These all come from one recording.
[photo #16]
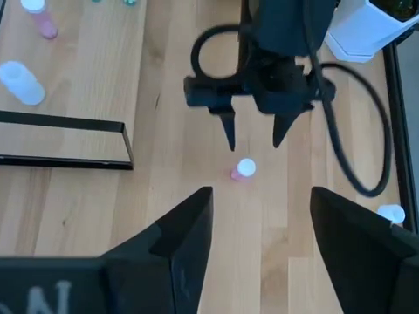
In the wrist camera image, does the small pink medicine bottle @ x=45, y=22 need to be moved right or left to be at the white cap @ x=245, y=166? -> right
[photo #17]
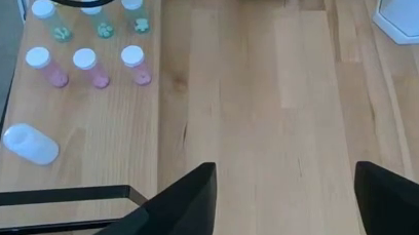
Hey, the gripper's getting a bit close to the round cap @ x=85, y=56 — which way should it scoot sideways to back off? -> right
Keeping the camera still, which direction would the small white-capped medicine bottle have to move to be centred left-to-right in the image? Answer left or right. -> right
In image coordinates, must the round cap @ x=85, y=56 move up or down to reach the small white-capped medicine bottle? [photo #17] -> down
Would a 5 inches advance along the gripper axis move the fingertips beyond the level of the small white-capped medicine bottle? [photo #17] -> nope
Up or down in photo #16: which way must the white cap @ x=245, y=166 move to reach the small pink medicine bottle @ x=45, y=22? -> up
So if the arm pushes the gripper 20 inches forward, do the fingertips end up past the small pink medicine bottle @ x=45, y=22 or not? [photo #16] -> yep
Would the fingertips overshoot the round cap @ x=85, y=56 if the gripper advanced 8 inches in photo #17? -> nope
